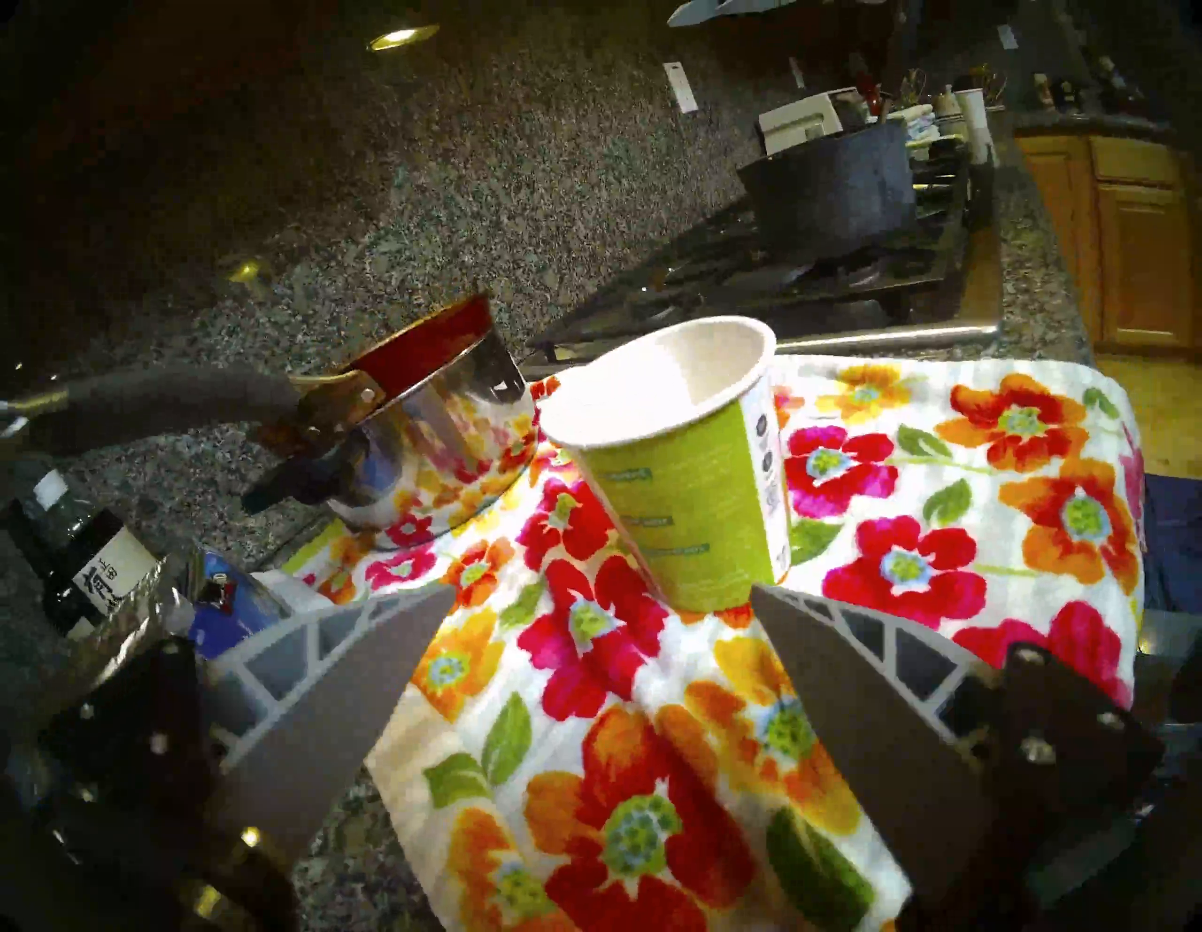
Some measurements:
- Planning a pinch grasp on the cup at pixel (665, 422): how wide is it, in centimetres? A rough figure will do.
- Around 7 centimetres, I'd say.
